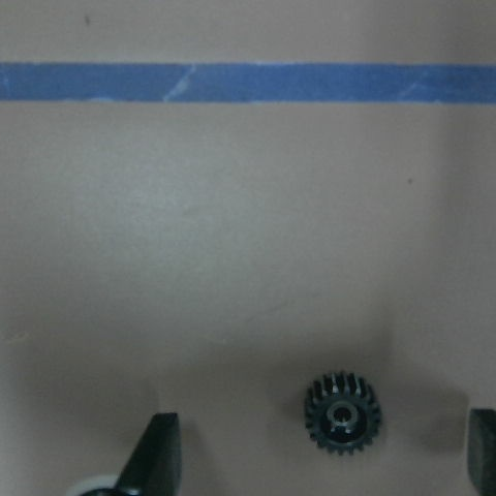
**What does the gear measure across?**
2.2 cm

**If I'm looking through this camera, how far away is the gear?**
13.9 cm

